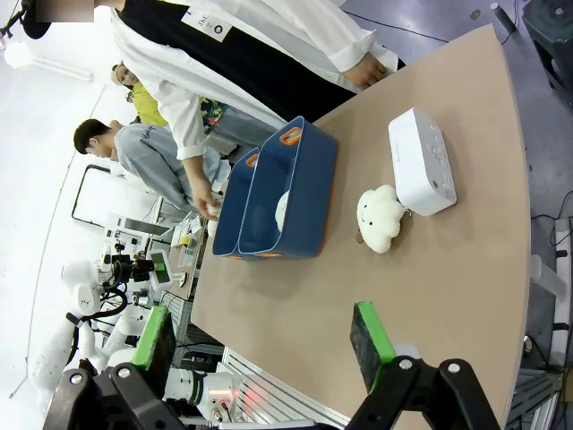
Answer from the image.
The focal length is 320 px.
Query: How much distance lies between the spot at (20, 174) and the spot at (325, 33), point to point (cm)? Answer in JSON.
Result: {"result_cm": 531}
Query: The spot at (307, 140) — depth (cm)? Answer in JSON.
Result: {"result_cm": 60}
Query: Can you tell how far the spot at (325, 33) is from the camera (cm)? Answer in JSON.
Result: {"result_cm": 61}
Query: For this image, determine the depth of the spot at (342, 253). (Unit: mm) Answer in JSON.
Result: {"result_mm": 551}
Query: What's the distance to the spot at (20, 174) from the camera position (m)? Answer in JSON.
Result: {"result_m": 3.80}
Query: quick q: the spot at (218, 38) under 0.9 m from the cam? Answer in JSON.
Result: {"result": true}
